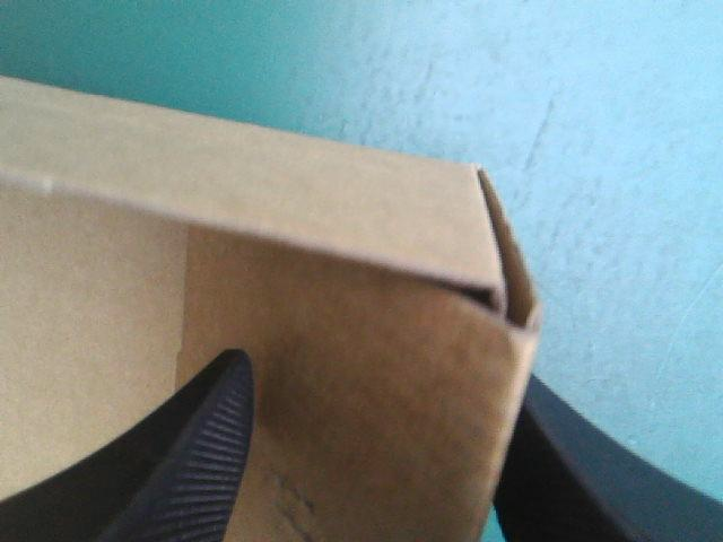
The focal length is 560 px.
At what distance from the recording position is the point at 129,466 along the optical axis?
7.5 centimetres

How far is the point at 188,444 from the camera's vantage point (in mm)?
83

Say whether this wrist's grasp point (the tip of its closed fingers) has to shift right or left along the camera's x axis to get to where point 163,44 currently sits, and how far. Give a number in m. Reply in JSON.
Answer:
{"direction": "left", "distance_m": 0.078}

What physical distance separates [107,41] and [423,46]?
0.123 m

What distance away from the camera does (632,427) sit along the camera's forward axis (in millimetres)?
217

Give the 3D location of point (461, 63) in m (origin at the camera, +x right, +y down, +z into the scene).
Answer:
(0.038, -0.068, 0.210)

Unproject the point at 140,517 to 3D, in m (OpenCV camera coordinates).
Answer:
(-0.025, 0.031, 0.064)

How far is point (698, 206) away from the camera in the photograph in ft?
0.691

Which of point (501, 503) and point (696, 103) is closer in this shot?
point (501, 503)

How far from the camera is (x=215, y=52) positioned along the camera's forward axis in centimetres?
22.1

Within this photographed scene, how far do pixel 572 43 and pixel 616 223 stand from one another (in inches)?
2.72

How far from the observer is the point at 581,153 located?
0.213 metres

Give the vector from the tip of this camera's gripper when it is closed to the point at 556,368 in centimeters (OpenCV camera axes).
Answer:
(7.5, 1.6, 9.6)

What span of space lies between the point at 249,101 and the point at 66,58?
0.074m

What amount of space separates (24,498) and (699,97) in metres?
0.233

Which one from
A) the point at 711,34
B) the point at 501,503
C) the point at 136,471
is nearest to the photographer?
the point at 136,471

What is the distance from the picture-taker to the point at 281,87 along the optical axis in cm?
21.9

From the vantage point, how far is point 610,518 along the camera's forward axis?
0.212 ft

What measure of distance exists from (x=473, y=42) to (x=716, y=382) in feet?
0.517

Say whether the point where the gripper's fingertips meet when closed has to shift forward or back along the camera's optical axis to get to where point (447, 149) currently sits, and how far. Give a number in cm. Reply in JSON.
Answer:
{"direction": "forward", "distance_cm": 9.2}

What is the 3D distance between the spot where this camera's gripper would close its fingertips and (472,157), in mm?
121

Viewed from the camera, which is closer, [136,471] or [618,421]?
[136,471]

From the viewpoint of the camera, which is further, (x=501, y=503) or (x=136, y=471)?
(x=501, y=503)

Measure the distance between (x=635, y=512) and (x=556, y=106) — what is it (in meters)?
0.173

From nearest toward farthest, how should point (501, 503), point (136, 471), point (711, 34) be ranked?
point (136, 471), point (501, 503), point (711, 34)

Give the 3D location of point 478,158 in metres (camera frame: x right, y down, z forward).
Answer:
(0.045, -0.033, 0.215)

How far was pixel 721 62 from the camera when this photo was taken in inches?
8.10
